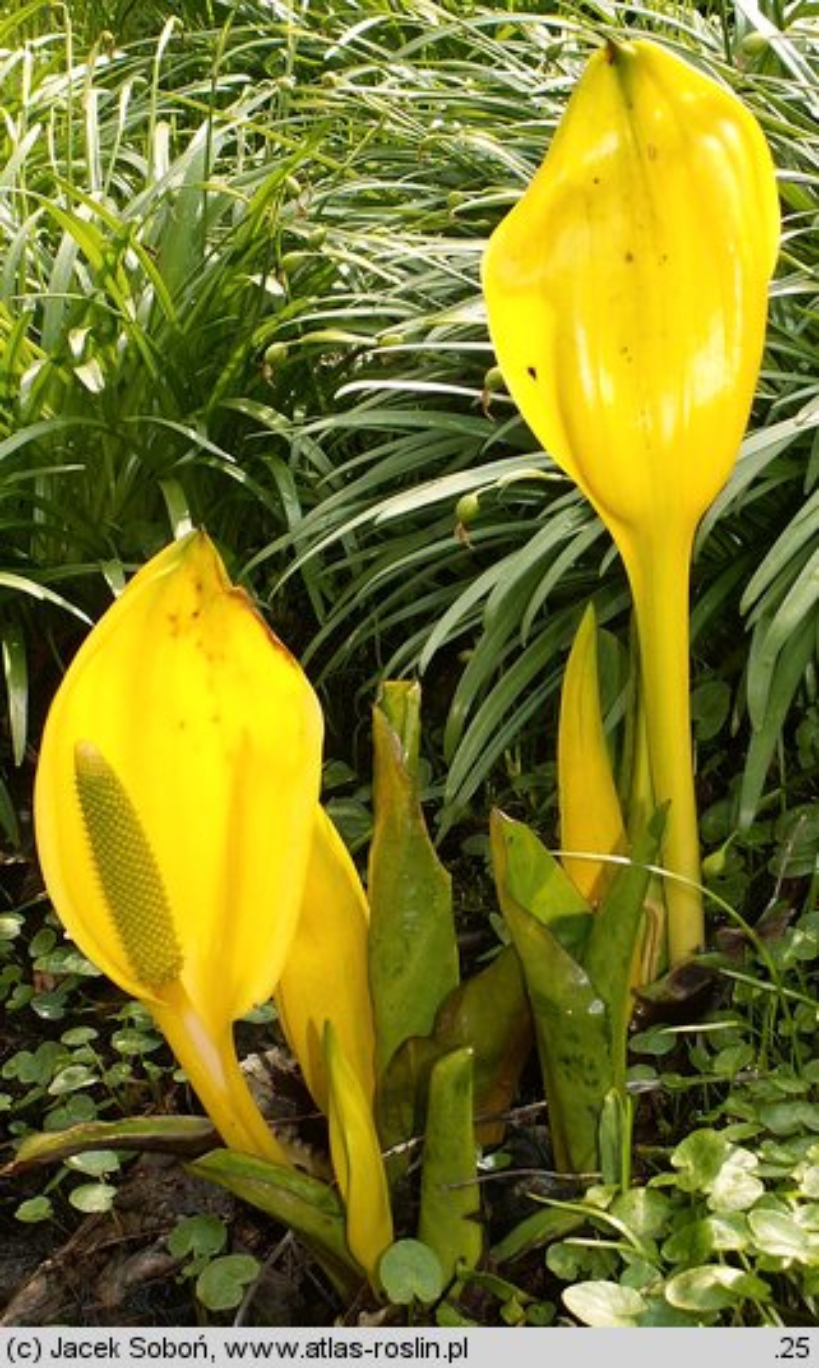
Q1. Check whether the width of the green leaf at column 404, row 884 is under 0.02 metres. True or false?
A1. False

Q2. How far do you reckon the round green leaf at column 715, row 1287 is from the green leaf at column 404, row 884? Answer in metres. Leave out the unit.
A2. 0.198

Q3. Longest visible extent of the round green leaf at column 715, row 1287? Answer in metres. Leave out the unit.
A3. 0.037

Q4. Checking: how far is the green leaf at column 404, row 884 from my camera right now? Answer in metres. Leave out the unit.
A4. 1.100

